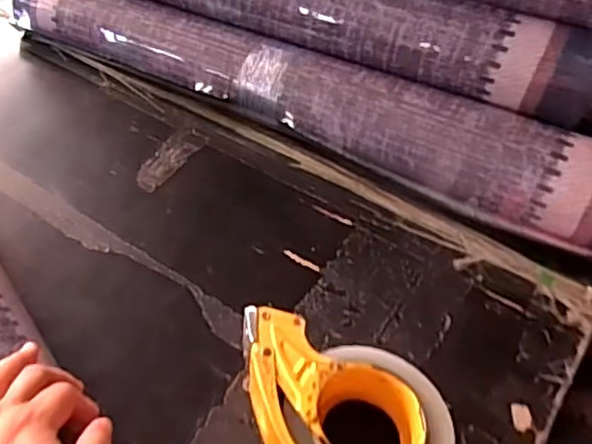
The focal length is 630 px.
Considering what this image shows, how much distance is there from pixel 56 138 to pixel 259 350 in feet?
1.323

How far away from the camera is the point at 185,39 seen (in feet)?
2.391

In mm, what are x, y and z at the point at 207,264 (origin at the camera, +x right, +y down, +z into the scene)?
(-89, 41, 617)

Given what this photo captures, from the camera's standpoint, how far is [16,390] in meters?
0.399

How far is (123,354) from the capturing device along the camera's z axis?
542mm

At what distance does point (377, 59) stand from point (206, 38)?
198mm

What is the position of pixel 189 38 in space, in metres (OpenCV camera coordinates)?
(-0.127, -0.217, 0.728)

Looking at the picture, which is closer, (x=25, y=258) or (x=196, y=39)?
(x=25, y=258)

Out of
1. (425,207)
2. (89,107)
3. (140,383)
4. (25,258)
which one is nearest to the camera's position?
(140,383)

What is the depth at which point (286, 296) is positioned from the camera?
59.3 centimetres

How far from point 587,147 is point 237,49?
35.6 cm

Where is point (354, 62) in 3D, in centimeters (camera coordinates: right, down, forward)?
(5.9, -17.2, 69.1)

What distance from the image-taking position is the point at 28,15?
0.825 m

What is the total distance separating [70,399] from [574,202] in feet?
1.498

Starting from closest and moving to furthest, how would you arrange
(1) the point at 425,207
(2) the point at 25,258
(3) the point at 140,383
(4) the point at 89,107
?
(3) the point at 140,383, (2) the point at 25,258, (1) the point at 425,207, (4) the point at 89,107

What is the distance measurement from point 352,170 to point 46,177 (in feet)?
1.119

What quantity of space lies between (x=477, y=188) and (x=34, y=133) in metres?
0.506

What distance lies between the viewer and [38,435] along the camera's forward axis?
0.368 meters

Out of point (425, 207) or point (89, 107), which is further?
point (89, 107)

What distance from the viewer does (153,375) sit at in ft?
1.754

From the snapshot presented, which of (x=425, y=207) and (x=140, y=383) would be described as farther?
(x=425, y=207)

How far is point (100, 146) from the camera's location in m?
0.714

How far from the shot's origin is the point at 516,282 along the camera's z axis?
618mm
